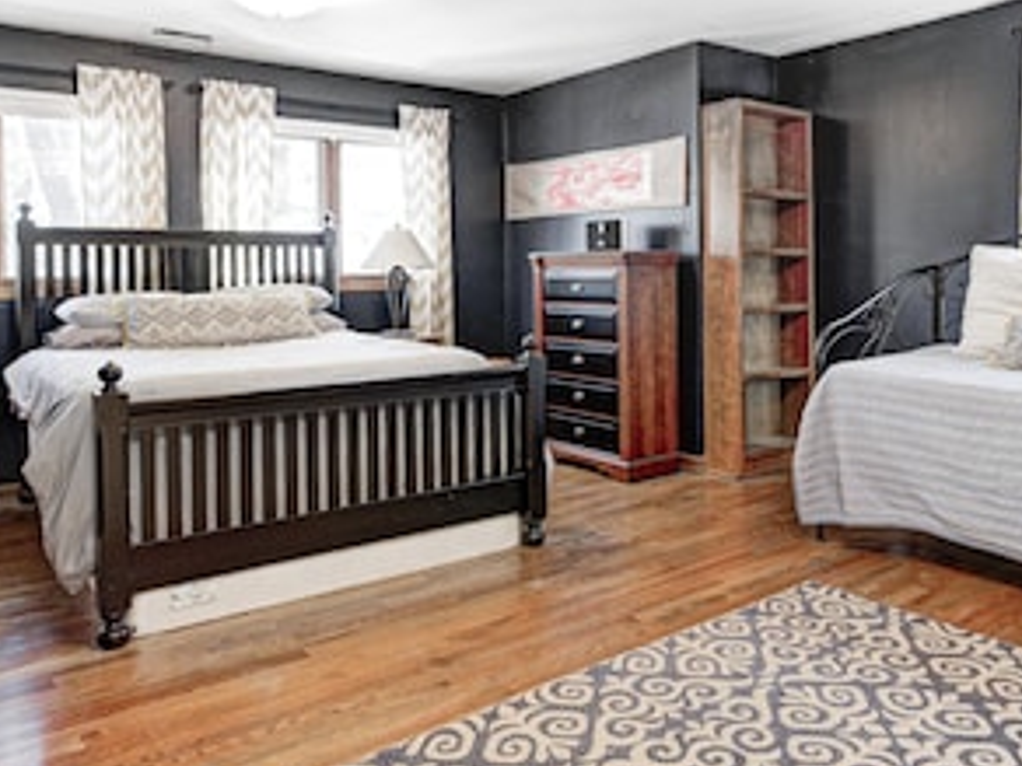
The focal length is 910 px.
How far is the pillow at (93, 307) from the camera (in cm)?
426.6
